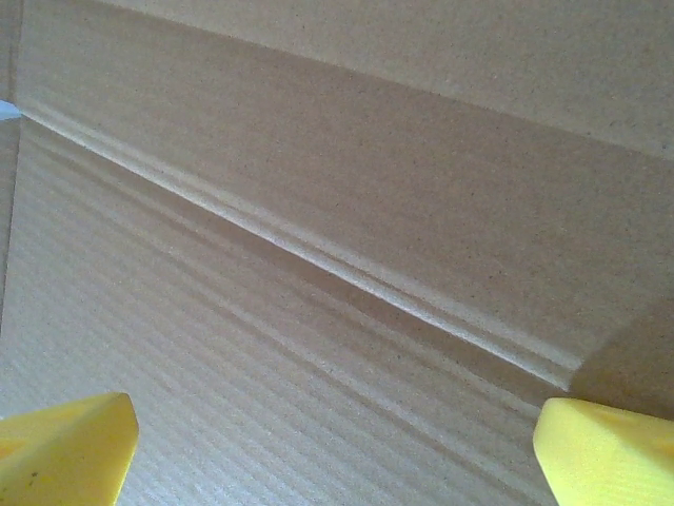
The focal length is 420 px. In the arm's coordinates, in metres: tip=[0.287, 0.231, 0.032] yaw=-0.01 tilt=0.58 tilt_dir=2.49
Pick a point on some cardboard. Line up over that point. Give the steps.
Cardboard: at (338, 274)
Going straight down, the gripper lands at: (377, 382)
Error right in the image ≈ -0.011 m
Error up in the image ≈ 0.029 m
Image right, in the arm's axes = (cos(yaw), sin(yaw)) = (cos(-0.01), sin(-0.01)) = (1.000, -0.010)
Image up, in the arm's axes = (-sin(yaw), cos(yaw)) = (0.010, 1.000)
Move = error right × image right + error up × image up = -0.011 × (1.000, -0.010) + 0.029 × (0.010, 1.000) = (-0.011, 0.029) m
New position = tip + move = (0.287, 0.231) + (-0.011, 0.029) = (0.276, 0.260) m
Length of the move = √((-0.011)² + 0.029²) = 0.031 m
Lined up before the move (within 0.02 m)? 0.031 ≥ 0.02, so no
